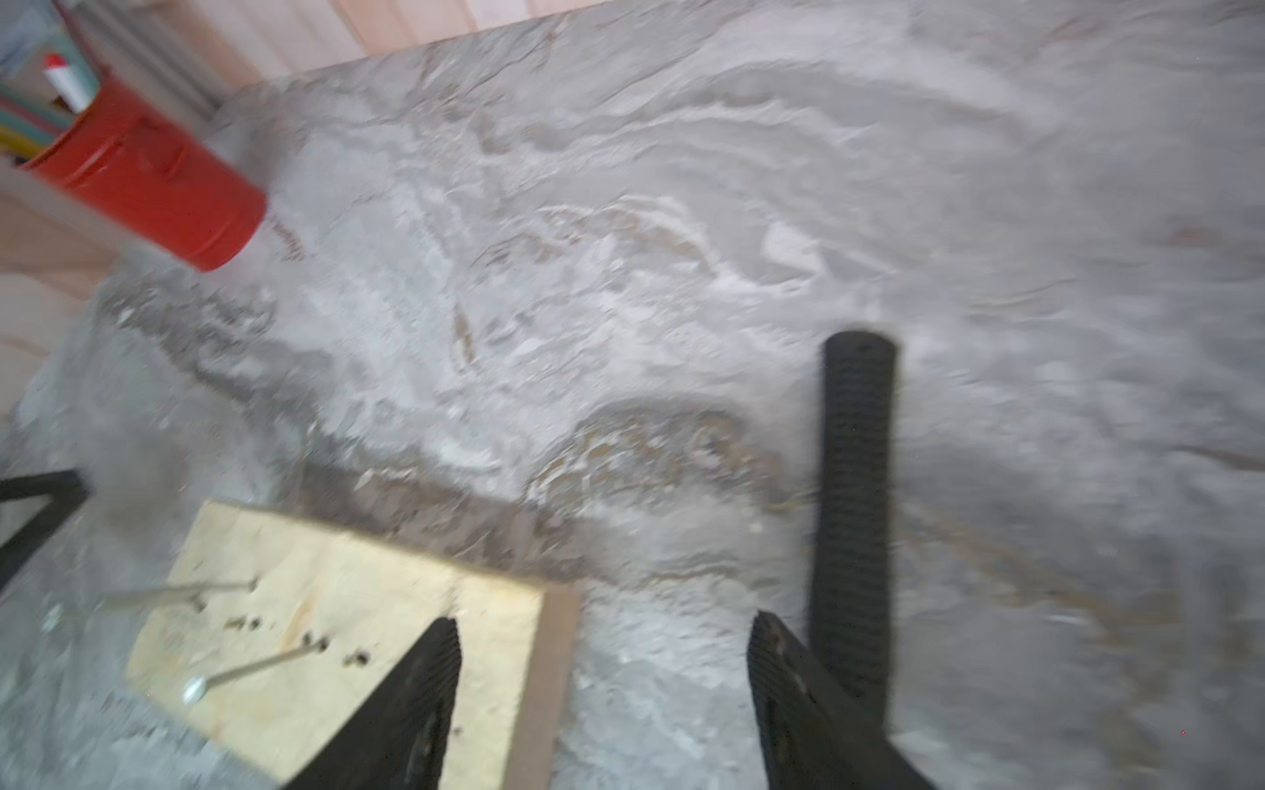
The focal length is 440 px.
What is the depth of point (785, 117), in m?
0.25
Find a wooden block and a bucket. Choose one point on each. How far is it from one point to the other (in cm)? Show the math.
Wooden block: at (362, 590), depth: about 17.7 cm
Bucket: at (125, 160), depth: about 32.6 cm
Gap across the image: about 34.8 cm
Depth gap = 32.6 - 17.7 = 14.9 cm
Straight-line distance = sqrt(gap across the image^2 + depth gap^2) = sqrt(34.8^2 + 14.9^2) = 37.9 cm
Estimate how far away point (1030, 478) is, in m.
0.15
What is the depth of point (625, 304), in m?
0.24
